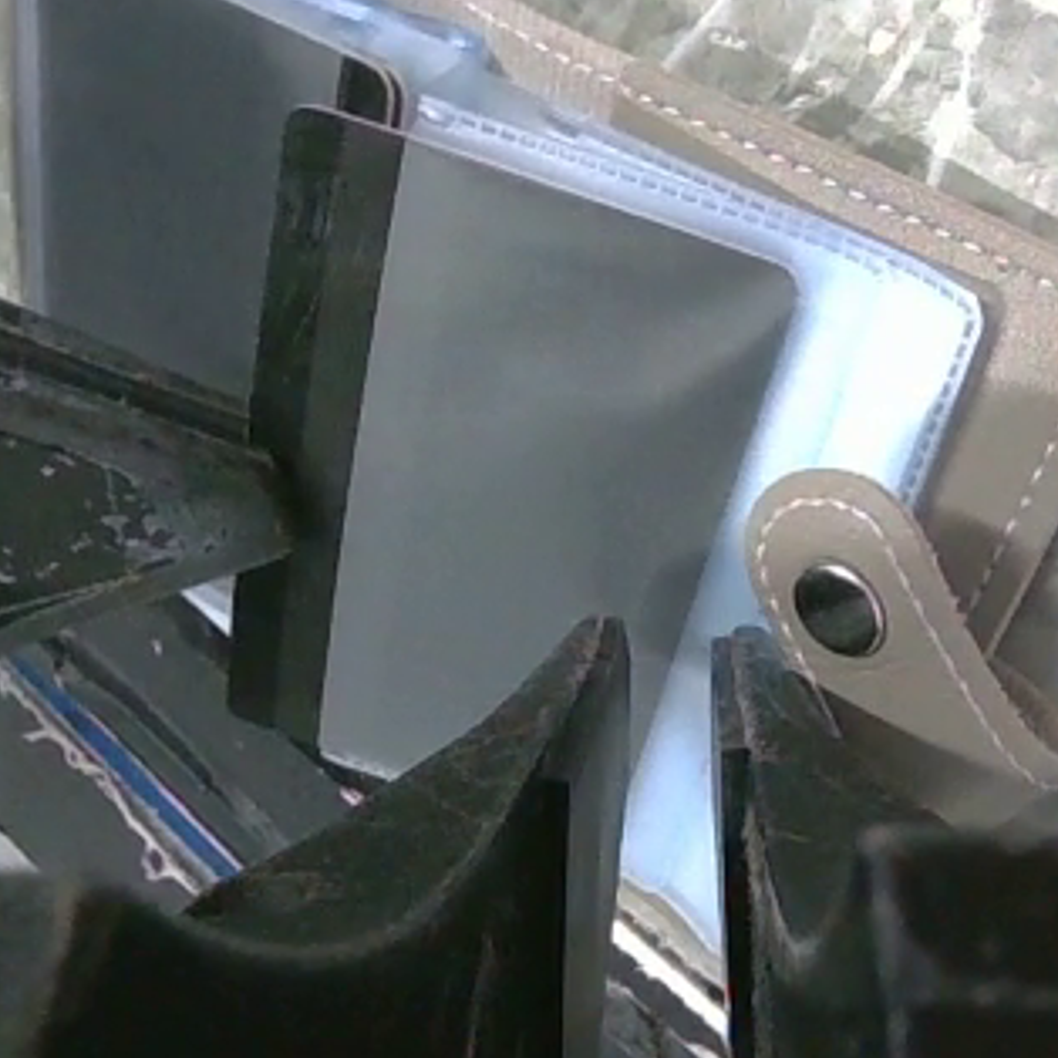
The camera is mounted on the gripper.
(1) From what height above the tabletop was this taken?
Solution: 11.7 cm
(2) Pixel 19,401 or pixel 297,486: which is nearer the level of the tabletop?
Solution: Pixel 297,486
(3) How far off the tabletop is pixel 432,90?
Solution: 1.7 cm
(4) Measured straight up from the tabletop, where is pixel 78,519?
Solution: 5.0 cm
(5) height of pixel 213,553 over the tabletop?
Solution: 3.9 cm
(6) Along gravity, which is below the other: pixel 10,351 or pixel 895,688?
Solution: Pixel 895,688
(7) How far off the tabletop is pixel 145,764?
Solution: 0.0 cm
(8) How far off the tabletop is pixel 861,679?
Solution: 1.7 cm
